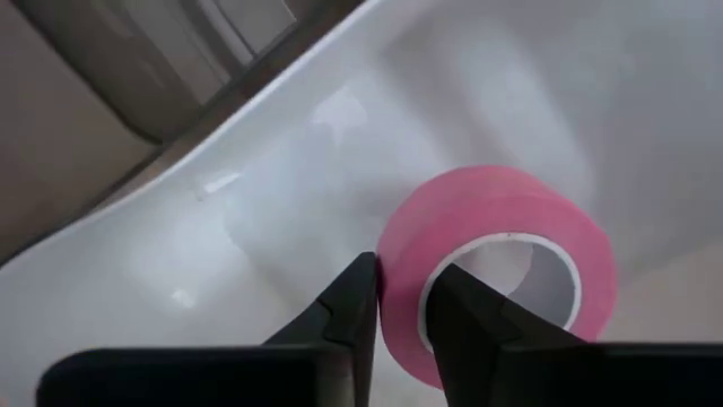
Which way should I jog the tool to line it up with the pink tape roll at (496, 204), left or right? right
Say whether I should move up or down, in my camera's view, to point at the pink tape roll at (496, 204). up
